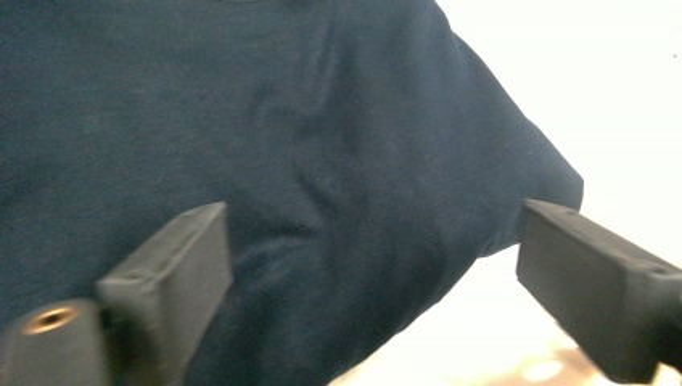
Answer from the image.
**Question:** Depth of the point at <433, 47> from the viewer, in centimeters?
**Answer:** 15.7 centimeters

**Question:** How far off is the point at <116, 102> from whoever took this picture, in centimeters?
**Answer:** 10.1 centimeters

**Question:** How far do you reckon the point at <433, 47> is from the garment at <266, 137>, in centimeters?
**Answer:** 8.9 centimeters

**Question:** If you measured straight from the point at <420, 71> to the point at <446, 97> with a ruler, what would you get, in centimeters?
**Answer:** 1.5 centimeters

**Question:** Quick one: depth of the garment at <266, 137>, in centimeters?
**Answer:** 12.3 centimeters

